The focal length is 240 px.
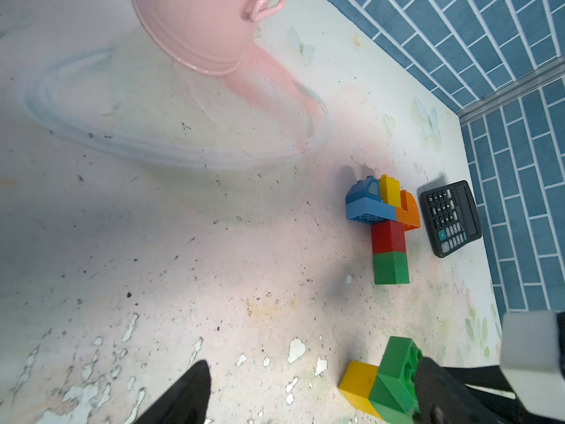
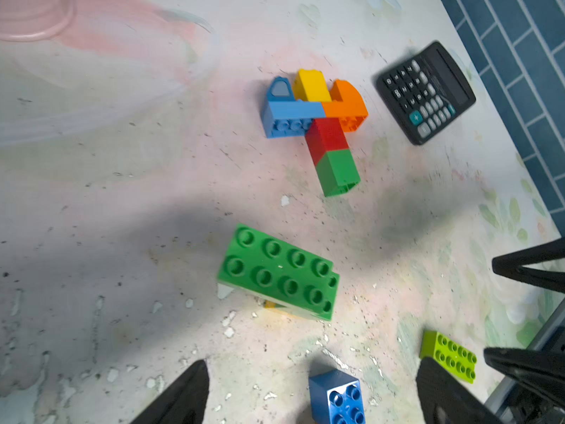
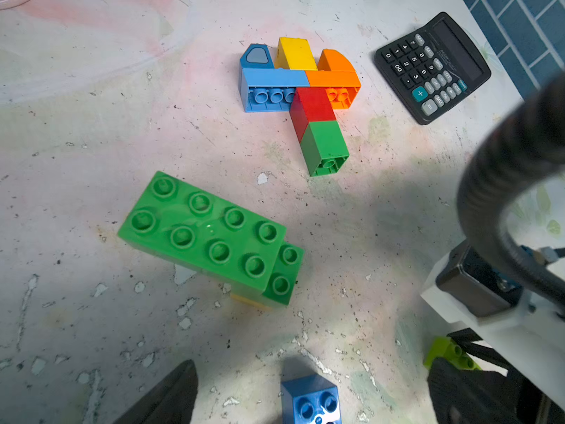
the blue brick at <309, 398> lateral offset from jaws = 0.2 cm left
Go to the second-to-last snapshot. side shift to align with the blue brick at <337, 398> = 1.9 cm right
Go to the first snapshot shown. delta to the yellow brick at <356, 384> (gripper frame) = 4.3 cm right, 14.4 cm down, 8.0 cm forward
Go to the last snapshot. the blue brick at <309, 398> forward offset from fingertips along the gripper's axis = 2.7 cm
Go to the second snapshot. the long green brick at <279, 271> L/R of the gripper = left
